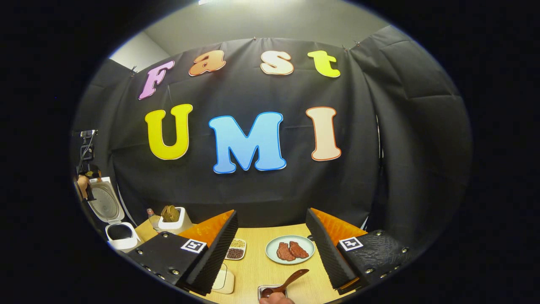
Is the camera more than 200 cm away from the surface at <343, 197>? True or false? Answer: False.
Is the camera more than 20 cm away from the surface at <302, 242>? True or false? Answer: True.
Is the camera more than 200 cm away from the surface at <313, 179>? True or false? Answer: False.
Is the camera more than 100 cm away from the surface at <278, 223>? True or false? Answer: False.
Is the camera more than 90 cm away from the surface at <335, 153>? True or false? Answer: False.
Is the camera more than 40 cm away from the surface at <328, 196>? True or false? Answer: True.
